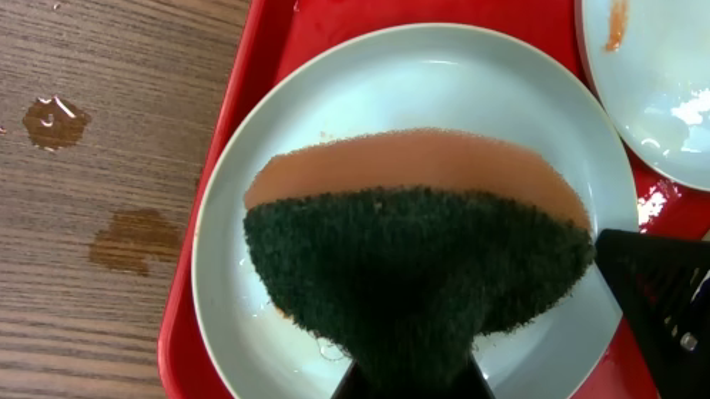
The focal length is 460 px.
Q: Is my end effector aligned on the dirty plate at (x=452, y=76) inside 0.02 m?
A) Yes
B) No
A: B) No
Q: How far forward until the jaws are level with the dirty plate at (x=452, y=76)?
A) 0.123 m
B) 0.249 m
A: A) 0.123 m
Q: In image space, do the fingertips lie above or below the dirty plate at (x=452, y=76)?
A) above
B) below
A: B) below
